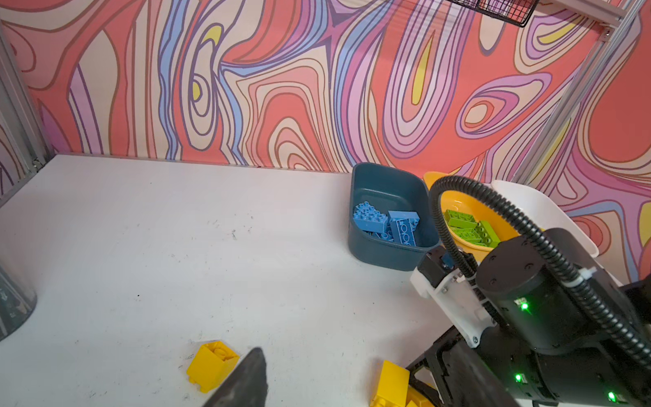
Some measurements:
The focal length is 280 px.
1. In terms of distance from the camera, does pixel (425, 374) exceed pixel (164, 187)? True or false?
false
2. Find how much deeper pixel (381, 88) is than pixel (109, 50) in this image.
11.2 cm
3. Looking at this photo, what's the depth of pixel (307, 102)?
62.8 cm
